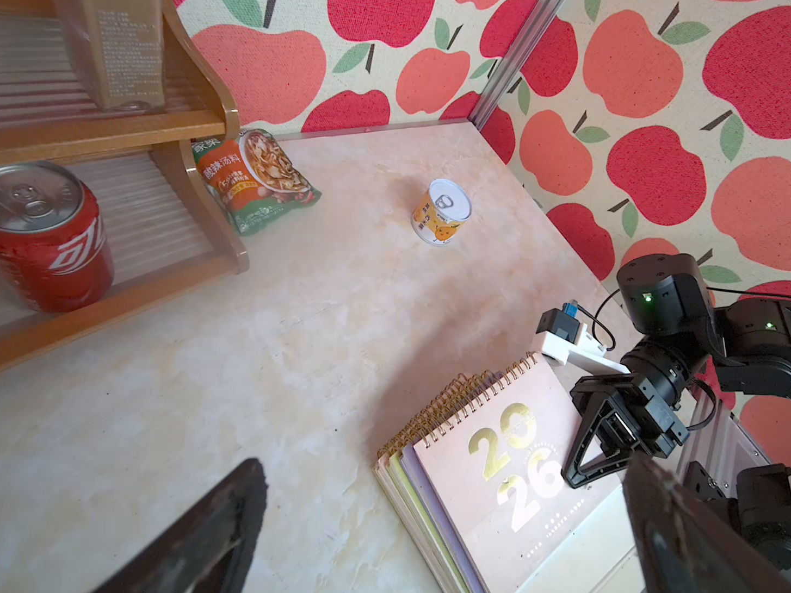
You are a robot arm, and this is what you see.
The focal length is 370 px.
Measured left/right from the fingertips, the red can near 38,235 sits 24.9 centimetres to the left.
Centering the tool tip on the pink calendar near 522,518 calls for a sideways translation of 7.1 centimetres to the right.
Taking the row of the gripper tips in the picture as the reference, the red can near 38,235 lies above it.
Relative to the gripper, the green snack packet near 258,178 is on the left.
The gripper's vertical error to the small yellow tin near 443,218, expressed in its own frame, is 9.0 centimetres down.
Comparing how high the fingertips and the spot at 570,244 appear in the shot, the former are lower.
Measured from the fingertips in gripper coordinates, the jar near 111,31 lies 19.3 centimetres to the left, 10.6 centimetres up and 18.9 centimetres forward.
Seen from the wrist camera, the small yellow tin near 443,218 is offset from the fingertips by 0.5 centimetres to the right.
